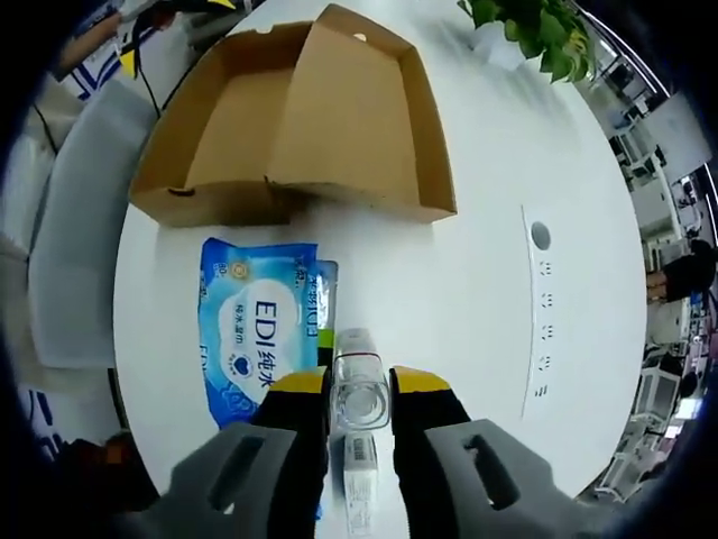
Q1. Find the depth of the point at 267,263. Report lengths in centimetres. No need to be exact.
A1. around 18 cm

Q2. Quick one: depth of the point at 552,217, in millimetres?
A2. around 260 mm

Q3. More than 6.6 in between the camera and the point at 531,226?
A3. yes

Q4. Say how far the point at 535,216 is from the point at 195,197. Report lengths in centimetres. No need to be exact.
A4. around 39 cm

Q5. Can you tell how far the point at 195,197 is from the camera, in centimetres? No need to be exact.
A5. around 15 cm

